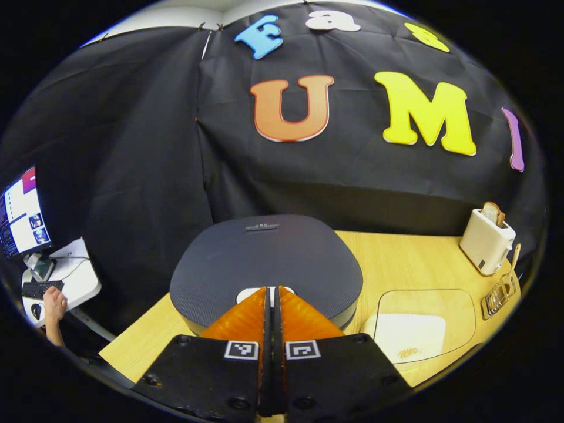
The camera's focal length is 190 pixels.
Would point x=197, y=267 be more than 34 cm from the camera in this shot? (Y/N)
N
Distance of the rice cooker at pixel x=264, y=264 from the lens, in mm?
about 184 mm
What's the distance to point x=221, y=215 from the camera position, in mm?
about 816 mm
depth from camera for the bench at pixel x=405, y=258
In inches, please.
about 16.5 in
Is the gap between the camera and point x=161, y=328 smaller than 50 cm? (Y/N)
Y
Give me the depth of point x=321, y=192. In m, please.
about 0.590 m
